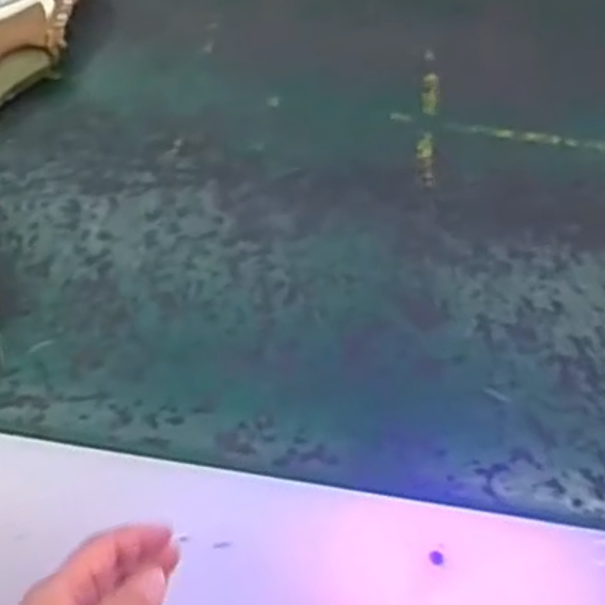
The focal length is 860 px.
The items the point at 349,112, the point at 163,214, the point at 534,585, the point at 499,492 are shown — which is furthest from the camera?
the point at 349,112

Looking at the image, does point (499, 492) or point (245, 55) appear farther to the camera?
point (245, 55)

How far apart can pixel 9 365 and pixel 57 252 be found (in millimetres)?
128

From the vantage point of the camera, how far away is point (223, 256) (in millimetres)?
842

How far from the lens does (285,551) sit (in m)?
0.645

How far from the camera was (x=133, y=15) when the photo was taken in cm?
103.7

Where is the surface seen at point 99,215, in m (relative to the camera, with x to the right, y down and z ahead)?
(-0.206, -0.088, 0.861)

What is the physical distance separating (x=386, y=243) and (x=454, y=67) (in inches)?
11.98

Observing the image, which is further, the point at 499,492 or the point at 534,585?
the point at 499,492

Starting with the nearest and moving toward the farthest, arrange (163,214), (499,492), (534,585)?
(534,585), (499,492), (163,214)

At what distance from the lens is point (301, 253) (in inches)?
33.35

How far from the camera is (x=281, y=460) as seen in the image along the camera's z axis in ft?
2.414

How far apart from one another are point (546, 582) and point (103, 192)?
0.532 m

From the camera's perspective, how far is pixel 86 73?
0.971m

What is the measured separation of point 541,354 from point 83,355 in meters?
0.412

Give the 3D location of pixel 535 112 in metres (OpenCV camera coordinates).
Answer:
(0.274, -0.223, 0.995)

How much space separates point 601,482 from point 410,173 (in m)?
0.355

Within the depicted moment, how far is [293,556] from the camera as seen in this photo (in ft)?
2.110

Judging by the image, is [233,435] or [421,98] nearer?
[233,435]

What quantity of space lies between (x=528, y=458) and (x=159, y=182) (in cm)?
43.9

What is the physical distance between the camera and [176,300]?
816mm

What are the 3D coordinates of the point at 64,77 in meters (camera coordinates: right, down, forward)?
(-0.279, -0.262, 0.967)

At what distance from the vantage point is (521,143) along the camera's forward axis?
0.948 m
